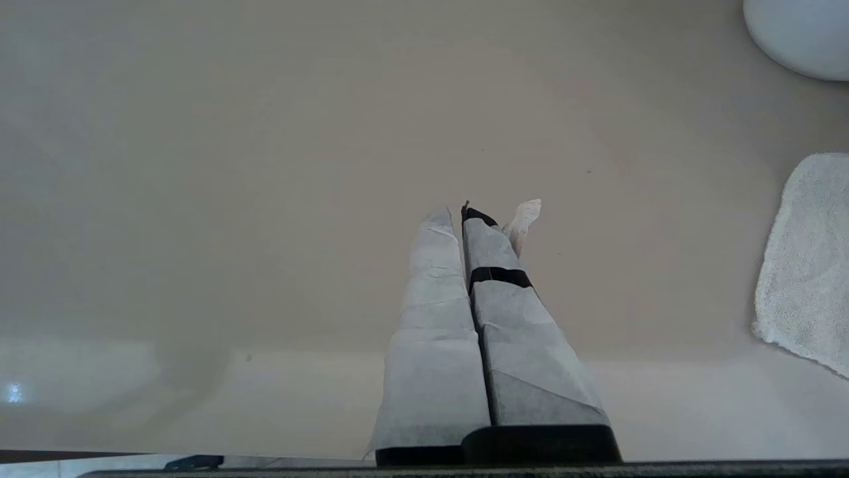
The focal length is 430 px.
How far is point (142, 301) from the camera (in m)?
0.243
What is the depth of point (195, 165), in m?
0.264
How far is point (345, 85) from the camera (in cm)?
27.8
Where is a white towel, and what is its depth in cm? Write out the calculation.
Position in the image: (806, 265)
Edges: (800, 162), (800, 356)
Size in the image = 356 − 162 = 194 px
Real size ≈ 12.0 cm
Distance = focal length × real size / size in the image = 430 × 12.0 / 194 = 26.6 cm
